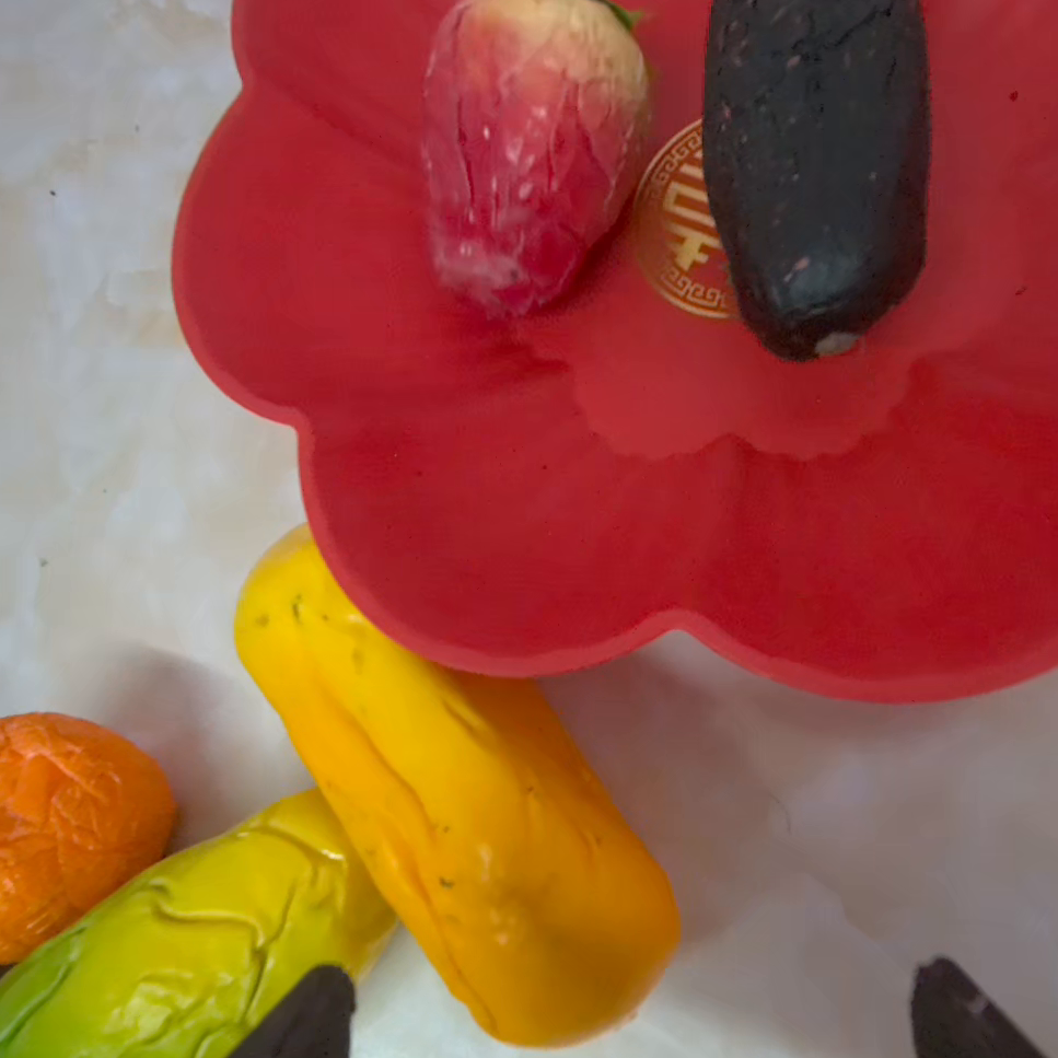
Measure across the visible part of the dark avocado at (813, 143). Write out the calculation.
Real size ≈ 4.3 cm
Endpoints: (702, 143), (930, 143)
Size in pixels = 930 - 702 = 228 px
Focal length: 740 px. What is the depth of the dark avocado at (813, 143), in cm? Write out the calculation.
Depth = focal length · real size / size in pixels = 740 · 4.3 / 228 = 14.0 cm
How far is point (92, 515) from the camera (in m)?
0.220
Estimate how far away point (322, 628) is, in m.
0.143
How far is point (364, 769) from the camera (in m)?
0.137
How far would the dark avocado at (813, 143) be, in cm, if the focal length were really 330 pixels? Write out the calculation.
Depth = focal length · real size / size in pixels = 330 · 4.3 / 228 = 6.2 cm
